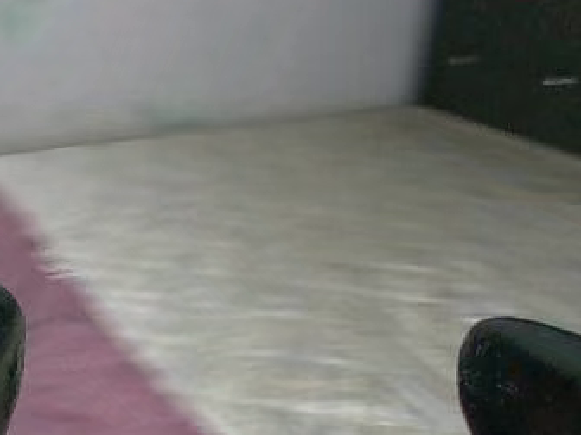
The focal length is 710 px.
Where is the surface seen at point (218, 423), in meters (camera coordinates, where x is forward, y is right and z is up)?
(0.677, -0.071, -0.204)

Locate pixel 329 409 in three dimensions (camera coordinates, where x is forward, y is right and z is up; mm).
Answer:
(719, 40, -199)

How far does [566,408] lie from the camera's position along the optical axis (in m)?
0.079

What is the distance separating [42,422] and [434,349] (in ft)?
1.522

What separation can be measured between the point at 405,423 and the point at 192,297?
1.053 feet

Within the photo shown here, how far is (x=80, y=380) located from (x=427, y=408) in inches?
14.18

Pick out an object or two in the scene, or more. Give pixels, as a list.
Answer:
- dark headboard (578,11)

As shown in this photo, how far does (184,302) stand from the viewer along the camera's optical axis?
88.0 centimetres

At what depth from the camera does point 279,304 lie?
908mm

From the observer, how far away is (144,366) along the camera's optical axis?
0.705 meters

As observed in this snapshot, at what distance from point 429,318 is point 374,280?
111mm

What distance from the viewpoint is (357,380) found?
0.774m

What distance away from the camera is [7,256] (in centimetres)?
87.7

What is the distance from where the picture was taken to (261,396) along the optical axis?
0.727m

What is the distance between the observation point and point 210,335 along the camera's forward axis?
820mm
